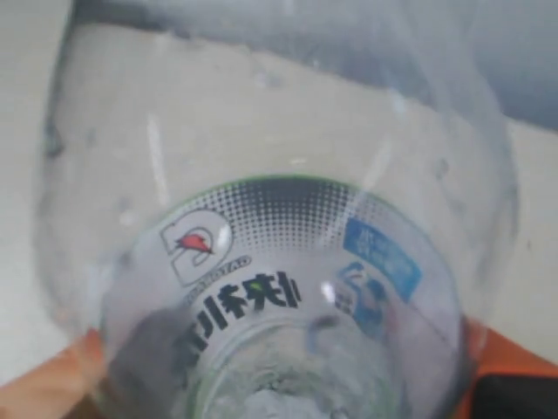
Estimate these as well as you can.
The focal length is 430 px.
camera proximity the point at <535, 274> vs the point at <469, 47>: The point at <535, 274>
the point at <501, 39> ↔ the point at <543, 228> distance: 23.7 cm
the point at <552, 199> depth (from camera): 51.9 cm
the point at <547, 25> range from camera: 50.7 cm
